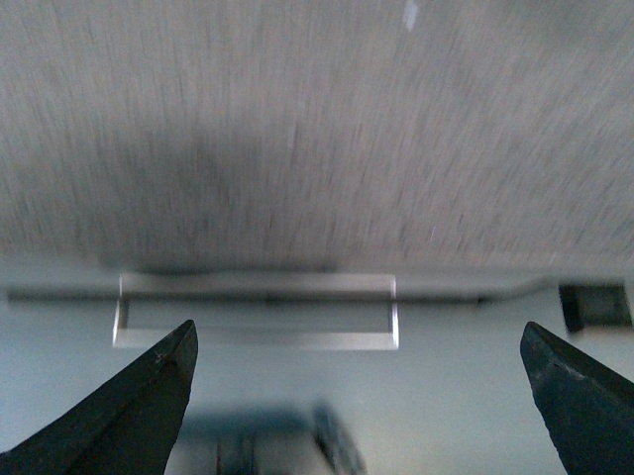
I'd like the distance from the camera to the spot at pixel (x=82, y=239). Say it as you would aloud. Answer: one hundred ninety millimetres
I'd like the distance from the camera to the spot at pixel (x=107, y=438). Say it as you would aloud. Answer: sixty-five millimetres
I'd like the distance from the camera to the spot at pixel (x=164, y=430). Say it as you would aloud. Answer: eighty-four millimetres
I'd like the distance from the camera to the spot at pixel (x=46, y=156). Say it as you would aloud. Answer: one hundred ninety-eight millimetres
